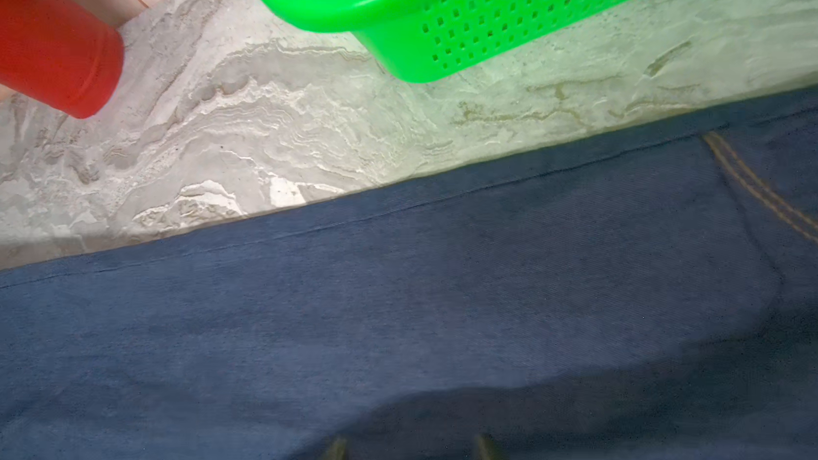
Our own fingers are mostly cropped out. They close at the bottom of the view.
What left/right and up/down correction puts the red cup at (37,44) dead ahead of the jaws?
left 291 mm; up 118 mm

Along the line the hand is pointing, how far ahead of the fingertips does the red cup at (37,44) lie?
250 mm

